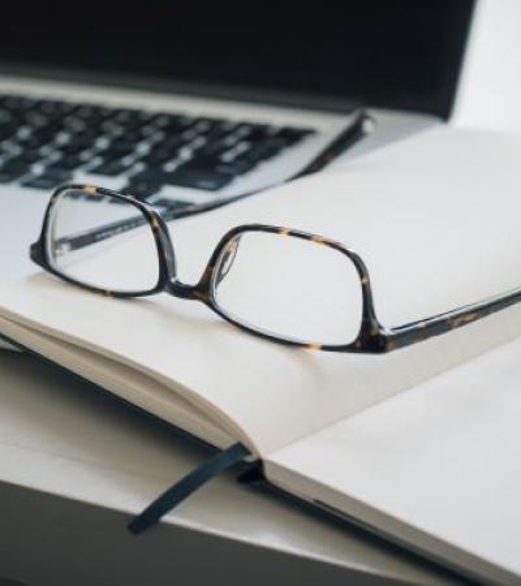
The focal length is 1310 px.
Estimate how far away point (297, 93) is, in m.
0.573
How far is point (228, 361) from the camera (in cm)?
34.1
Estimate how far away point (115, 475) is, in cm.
34.2
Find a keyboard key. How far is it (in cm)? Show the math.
Position in the image: (186, 179)
Opposite edges: (134, 176), (231, 180)
Span in the image = √((231 − 134)² + (180 − 176)²) = 97 px
True span ≈ 3.5 cm
Depth = focal length × true span ÷ span in the image = 1310 × 3.5 ÷ 97 = 47.3 cm
